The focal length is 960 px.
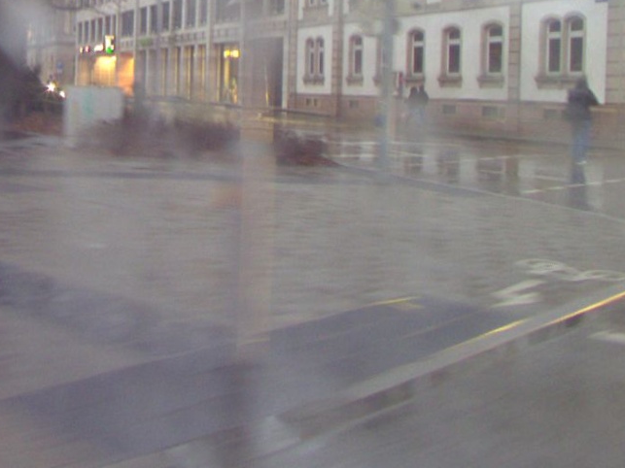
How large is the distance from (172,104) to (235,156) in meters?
3.25

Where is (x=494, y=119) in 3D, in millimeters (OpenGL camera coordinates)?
(6640, 4263, -39183)

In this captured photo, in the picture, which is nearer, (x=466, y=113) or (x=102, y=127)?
(x=102, y=127)

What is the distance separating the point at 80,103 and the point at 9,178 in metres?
7.61

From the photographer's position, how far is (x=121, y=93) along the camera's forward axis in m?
23.1

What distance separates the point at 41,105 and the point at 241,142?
1712cm

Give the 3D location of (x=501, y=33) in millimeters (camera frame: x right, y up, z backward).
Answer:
(6970, 7390, -38876)

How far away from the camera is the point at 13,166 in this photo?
14692mm

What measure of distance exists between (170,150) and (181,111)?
4.03 metres

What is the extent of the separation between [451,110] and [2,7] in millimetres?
19185

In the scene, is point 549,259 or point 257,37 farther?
point 257,37

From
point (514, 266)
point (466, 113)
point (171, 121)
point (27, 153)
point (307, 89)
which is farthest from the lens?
point (307, 89)

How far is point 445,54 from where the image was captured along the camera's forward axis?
137 ft

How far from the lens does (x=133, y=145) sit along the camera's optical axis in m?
19.5

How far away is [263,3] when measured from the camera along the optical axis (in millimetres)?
57539

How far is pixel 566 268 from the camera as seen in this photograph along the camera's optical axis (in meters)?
9.41

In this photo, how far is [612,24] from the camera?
33.4m

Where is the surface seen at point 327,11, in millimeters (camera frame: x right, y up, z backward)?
(768, 10898, -50029)

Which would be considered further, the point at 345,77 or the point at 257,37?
the point at 257,37

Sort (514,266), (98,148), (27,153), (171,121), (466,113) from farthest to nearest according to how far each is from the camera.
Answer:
(466,113), (171,121), (98,148), (27,153), (514,266)

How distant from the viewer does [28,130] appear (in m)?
27.5

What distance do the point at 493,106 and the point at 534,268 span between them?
31.1 meters

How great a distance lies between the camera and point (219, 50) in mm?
64100
